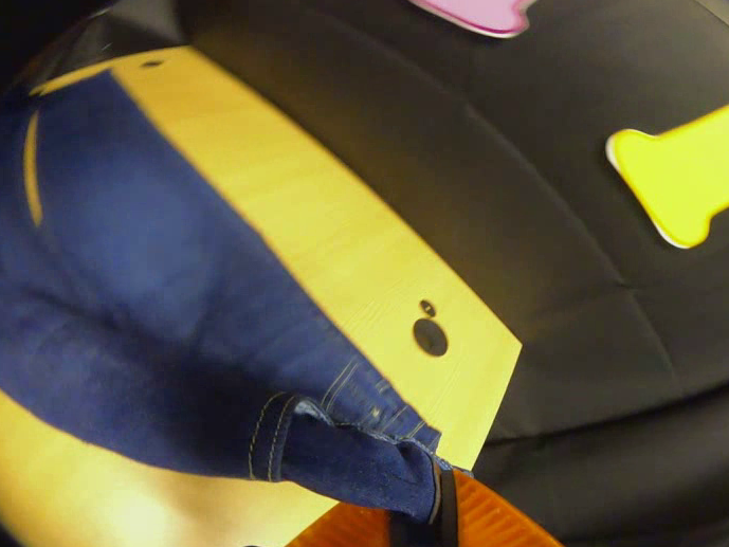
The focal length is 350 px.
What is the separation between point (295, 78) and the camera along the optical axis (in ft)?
1.473

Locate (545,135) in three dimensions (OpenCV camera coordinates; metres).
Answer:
(0.195, -0.189, 0.320)

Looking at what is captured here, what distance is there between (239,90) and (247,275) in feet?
1.683

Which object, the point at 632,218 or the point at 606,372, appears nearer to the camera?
the point at 632,218

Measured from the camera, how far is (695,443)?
0.290 metres

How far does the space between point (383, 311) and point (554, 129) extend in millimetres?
323

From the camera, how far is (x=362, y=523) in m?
0.077

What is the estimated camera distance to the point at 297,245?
40.9cm

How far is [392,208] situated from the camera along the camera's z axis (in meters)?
0.551

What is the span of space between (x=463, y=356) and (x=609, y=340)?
9.86 inches

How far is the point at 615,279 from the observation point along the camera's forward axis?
0.366 meters

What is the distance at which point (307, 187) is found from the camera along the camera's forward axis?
49.0cm

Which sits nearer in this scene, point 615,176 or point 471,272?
point 615,176

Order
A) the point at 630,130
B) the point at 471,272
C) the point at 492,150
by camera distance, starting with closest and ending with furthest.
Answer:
the point at 630,130 → the point at 492,150 → the point at 471,272

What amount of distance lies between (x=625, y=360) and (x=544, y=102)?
468mm

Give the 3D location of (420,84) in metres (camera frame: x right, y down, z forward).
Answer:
(0.056, -0.273, 0.360)

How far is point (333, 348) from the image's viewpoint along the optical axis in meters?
0.334

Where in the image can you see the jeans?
[143,332]
